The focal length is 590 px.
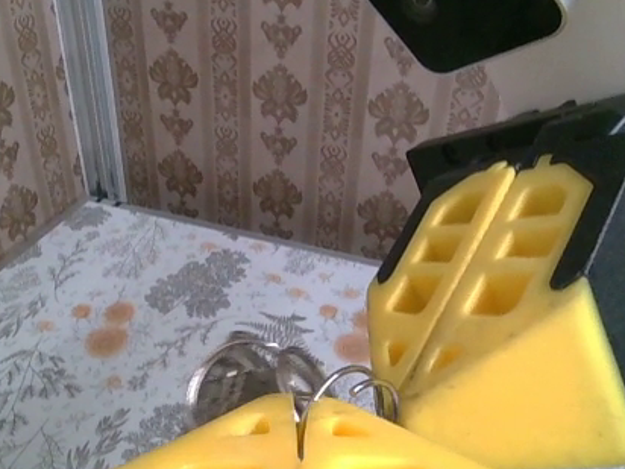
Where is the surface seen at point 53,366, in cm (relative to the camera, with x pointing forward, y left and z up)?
(53.3, 23.6, -12.0)

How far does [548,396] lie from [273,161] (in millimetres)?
661

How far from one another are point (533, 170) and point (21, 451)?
46.9 centimetres

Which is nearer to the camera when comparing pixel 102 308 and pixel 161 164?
pixel 102 308

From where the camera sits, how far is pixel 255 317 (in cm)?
60.3

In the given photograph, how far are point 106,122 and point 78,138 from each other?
0.046 meters

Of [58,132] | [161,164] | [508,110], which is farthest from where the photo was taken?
[161,164]

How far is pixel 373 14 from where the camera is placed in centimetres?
61.1

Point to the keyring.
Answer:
[251,371]

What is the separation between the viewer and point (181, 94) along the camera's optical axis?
2.405 feet

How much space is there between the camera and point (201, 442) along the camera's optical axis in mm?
76

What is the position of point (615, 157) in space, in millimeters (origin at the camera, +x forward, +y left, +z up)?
(113, -57, 15)

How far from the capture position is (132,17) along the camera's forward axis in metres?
0.696

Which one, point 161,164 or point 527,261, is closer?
point 527,261

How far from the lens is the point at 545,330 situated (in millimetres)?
96

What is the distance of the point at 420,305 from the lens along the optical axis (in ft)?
0.413

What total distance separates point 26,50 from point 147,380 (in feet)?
1.332

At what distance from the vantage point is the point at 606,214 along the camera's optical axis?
0.339 feet
